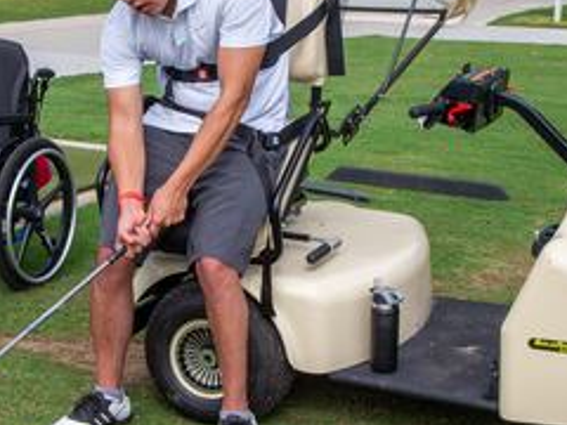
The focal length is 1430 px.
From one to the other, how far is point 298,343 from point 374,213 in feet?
2.86

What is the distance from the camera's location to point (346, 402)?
14.7 feet

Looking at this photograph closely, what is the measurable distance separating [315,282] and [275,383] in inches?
12.5

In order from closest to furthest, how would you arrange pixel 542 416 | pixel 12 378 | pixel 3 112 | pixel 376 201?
1. pixel 542 416
2. pixel 12 378
3. pixel 3 112
4. pixel 376 201

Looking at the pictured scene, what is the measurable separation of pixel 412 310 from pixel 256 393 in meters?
0.60

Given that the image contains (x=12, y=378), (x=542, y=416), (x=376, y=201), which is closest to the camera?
(x=542, y=416)

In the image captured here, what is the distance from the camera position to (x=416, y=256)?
176 inches

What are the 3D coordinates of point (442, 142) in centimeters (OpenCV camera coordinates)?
(97, -42, 875)

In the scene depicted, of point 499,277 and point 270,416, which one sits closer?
point 270,416

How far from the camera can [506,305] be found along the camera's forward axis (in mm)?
4985

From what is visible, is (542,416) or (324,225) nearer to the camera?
(542,416)

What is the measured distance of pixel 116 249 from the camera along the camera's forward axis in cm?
404

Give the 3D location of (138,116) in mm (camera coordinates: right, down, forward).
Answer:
(-423, -278, 4133)

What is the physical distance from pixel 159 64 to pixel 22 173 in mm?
1272

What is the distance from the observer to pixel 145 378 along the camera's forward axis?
4.64 metres

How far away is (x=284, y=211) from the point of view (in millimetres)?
4360

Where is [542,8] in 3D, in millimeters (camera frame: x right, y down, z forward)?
(3119, -2472, 17489)

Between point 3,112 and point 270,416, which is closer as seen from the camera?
point 270,416

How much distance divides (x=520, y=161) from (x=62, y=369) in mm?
4126

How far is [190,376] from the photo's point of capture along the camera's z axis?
4262 mm

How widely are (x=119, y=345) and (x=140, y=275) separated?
0.95 feet

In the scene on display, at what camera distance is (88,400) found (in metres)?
4.15

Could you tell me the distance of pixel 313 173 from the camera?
7826 millimetres
